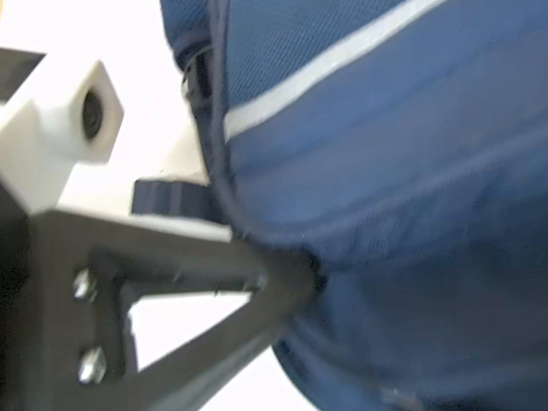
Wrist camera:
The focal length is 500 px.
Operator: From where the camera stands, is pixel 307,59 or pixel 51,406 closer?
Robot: pixel 51,406
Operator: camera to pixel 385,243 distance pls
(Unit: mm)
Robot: 144
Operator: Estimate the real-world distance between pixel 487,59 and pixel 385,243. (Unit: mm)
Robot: 56
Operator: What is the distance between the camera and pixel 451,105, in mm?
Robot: 133
